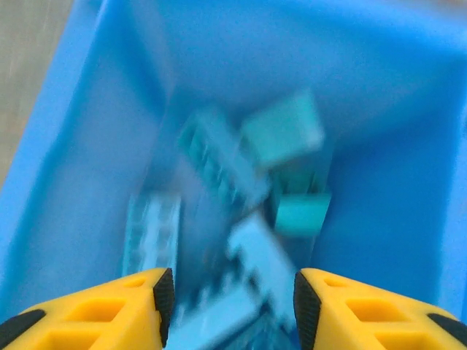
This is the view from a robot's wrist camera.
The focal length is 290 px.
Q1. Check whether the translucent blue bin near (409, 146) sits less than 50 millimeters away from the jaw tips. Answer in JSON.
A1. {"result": false}

